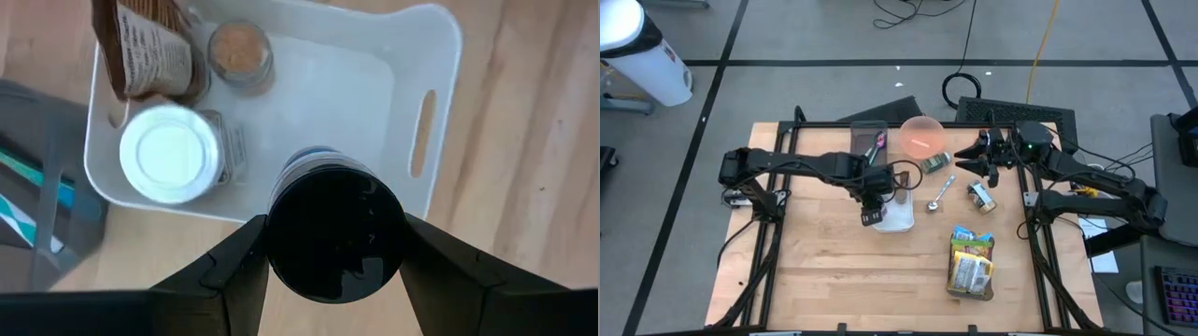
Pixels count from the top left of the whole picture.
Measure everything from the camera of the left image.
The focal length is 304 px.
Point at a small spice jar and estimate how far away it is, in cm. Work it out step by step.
Position in the image: (240, 51)
Edges: (233, 20), (246, 87)
Apparent span = √((246 - 233)² + (87 - 20)²) = 68 px
Physical span ≈ 3.9 cm
Distance = focal length · physical span / apparent span = 304 · 3.9 / 68 = 17.4 cm
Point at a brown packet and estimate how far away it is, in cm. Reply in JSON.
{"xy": [140, 46], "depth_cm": 14.3}
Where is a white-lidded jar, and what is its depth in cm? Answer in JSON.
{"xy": [170, 154], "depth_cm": 13.4}
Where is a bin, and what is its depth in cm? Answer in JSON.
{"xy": [374, 84], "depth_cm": 24.6}
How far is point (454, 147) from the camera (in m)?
0.255
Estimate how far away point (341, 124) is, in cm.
24.7
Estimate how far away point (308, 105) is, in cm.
24.4
